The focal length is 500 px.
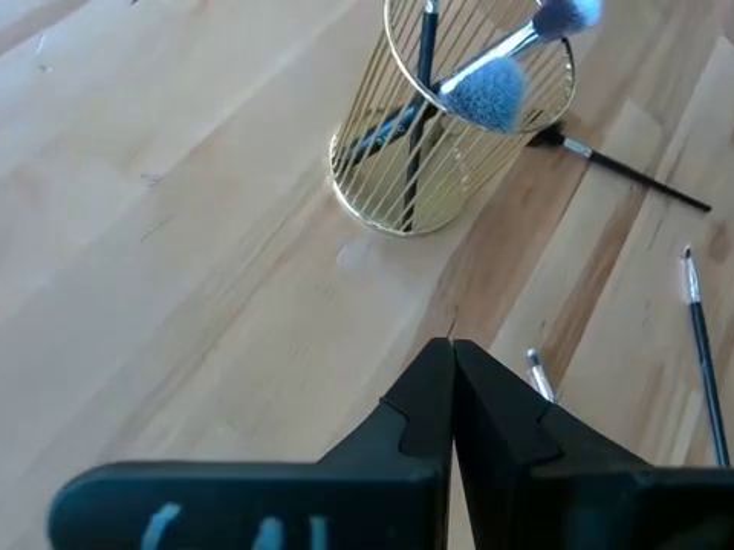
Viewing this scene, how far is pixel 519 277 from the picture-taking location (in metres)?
0.269

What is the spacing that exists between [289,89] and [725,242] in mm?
303

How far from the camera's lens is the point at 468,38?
31.6 centimetres

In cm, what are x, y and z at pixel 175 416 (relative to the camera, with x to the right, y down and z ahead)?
(-7.8, 5.8, 20.9)

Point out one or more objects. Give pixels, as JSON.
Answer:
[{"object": "small ribbed clear cup", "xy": [433, 145]}]

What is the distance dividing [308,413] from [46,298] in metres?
0.116

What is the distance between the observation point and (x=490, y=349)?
25.1 cm

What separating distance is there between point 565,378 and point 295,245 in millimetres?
157

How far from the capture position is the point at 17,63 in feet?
0.781

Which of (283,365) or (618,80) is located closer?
(283,365)

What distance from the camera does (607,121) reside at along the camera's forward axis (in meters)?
0.325

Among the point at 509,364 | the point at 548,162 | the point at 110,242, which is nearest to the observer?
the point at 110,242

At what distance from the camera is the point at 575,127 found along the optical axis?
1.035ft

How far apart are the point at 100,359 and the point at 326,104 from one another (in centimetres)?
16.5

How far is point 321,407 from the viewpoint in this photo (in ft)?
0.732

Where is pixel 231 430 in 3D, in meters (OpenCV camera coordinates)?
(-0.056, 0.065, 0.212)

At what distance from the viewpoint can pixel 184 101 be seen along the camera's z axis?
9.95 inches

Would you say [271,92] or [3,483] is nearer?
[3,483]
